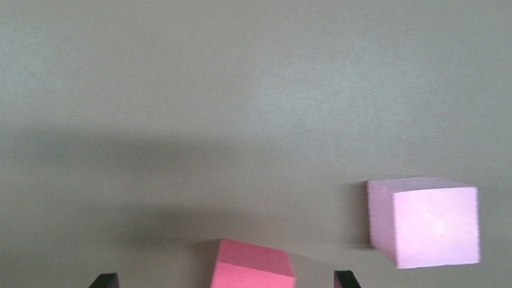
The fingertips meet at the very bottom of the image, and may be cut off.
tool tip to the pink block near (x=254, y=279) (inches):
4.5
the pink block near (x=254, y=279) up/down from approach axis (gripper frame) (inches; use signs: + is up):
-2.1
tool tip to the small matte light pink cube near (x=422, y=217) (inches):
6.8
